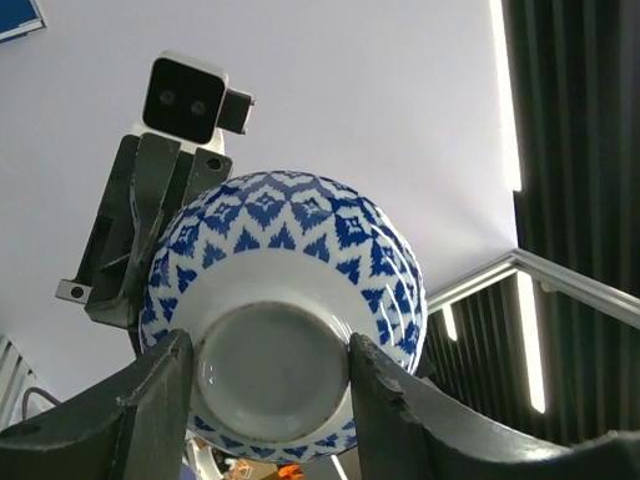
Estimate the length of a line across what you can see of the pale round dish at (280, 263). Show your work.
Actual size ≈ 9.6 cm
Opposite edges: (252, 458), (315, 175)
Size in the image = √((315 - 252)² + (458 - 175)²) = 290 px
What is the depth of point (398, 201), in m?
0.894
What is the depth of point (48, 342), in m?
0.797
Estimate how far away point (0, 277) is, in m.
0.735
